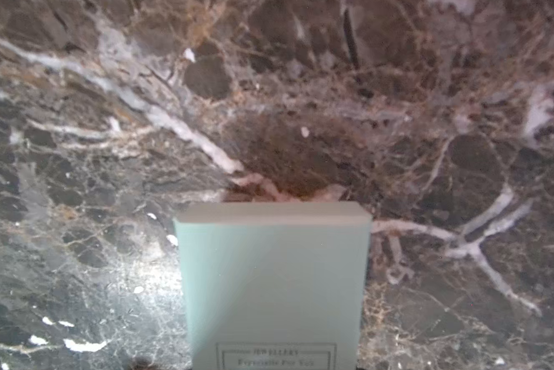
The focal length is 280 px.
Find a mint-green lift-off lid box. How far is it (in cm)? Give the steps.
Pixel: (272, 261)
Edge pixels: (188, 333), (359, 331)
Size in the image = sqrt((359 - 188)**2 + (333 - 331)**2) = 171 px
True size ~ 4.9 cm
Distance from the camera = focal length * true size / size in the image = 280 * 4.9 / 171 = 8.0 cm
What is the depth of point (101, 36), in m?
0.096
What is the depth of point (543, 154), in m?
0.101
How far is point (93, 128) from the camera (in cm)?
10.5
